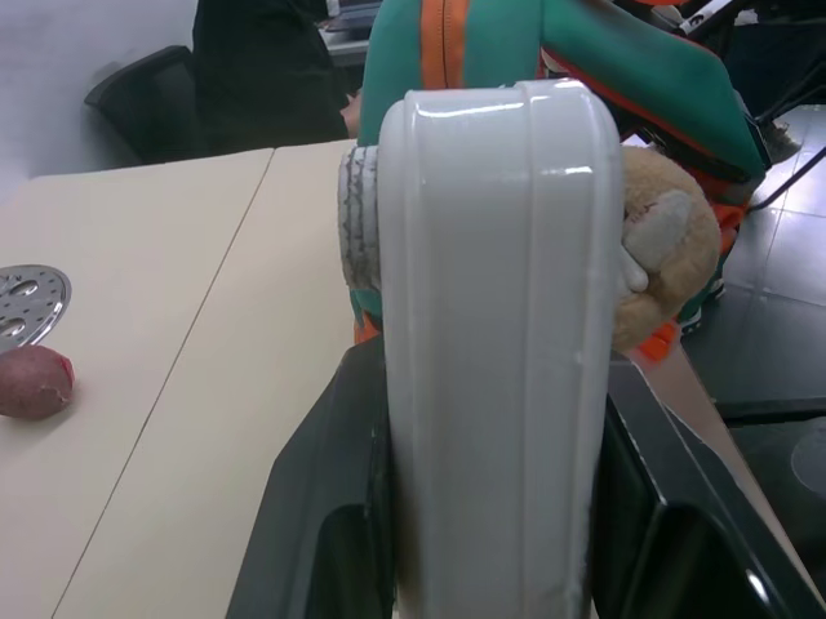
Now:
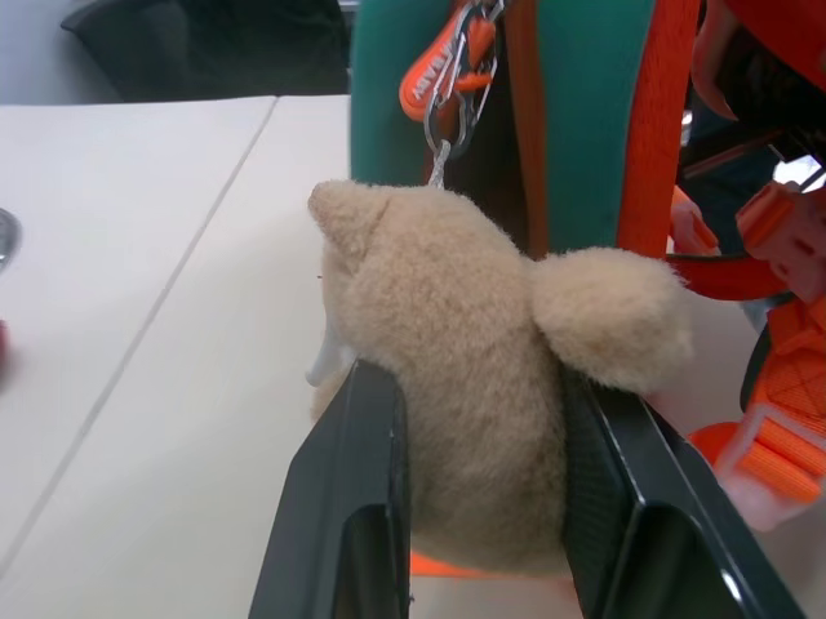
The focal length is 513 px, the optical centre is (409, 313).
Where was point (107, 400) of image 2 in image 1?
[154, 413]
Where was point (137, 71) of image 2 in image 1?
[152, 134]
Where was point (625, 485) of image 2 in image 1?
on the gripper
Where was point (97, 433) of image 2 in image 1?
[148, 439]
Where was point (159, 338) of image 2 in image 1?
[190, 362]
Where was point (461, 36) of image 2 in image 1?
moved
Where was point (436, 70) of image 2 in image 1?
moved
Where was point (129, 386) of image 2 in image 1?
[170, 401]
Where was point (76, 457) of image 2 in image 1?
[134, 458]
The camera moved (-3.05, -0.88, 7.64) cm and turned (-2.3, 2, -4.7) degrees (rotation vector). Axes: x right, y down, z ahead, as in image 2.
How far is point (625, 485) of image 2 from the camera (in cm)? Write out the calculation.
Match in image 1: it moves with the camera, so can't triangulate
Depth by eye ~ 6.1 cm
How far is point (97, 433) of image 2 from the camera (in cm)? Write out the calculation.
Match in image 1: (148, 439)
Lens distortion: small
Corrected for the turn = (148, 439) rotated by (2.3, -2, 4.7) degrees = (119, 397)
Shift in y = 397 - 433 = -36 px
Pixels from centre = 397 - 313 = 84 px
Depth = (focal length * move down - pixels from centre * move ahead) / shift = (513 * (-0.88) - 84 * 7.64) / (-36) = (-451.44 - 641.76) / (-36) = -1093.2 / (-36) = 30.4 cm
